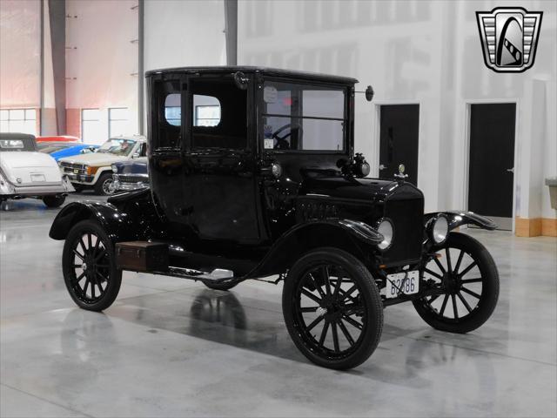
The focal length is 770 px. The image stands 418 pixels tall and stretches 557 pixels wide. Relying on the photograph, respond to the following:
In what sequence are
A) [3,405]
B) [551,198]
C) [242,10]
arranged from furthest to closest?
1. [242,10]
2. [551,198]
3. [3,405]

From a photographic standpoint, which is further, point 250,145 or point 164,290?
point 164,290

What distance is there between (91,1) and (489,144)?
19.7m

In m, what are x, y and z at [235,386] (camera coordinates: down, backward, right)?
(0.99, -4.31, -0.24)

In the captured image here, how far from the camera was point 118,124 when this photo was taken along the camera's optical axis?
27000 millimetres

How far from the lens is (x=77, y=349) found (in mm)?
5023

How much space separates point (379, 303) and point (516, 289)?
328 centimetres

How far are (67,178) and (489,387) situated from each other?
12648 millimetres

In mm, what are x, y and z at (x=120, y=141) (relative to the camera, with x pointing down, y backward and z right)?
(-1619, -18469, -3791)

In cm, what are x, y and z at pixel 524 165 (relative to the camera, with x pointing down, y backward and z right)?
(-67, -1181, 377)

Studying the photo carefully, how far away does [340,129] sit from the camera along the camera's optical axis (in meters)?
5.93

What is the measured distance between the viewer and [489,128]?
1259 centimetres

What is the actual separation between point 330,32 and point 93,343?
402 inches

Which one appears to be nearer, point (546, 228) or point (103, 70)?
point (546, 228)

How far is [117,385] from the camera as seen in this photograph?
14.1ft

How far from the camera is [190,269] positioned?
563 cm

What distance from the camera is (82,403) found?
399 centimetres

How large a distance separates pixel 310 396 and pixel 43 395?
1.43 meters

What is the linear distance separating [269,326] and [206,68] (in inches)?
76.4

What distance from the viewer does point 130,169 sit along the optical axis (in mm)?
16469

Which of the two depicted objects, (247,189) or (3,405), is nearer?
(3,405)

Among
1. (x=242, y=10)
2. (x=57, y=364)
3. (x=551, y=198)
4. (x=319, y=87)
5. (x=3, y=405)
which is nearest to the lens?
(x=3, y=405)

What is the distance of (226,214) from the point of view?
18.0 feet
